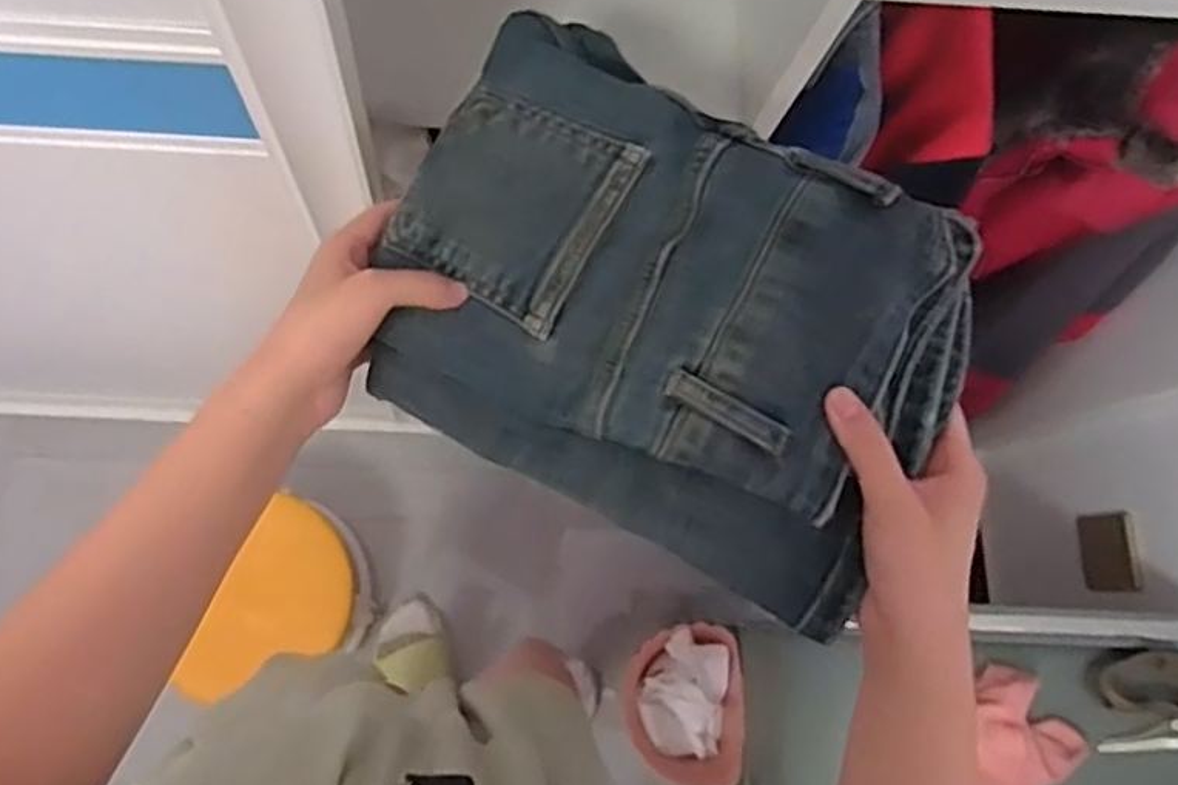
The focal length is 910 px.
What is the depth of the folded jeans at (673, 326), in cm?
44.7
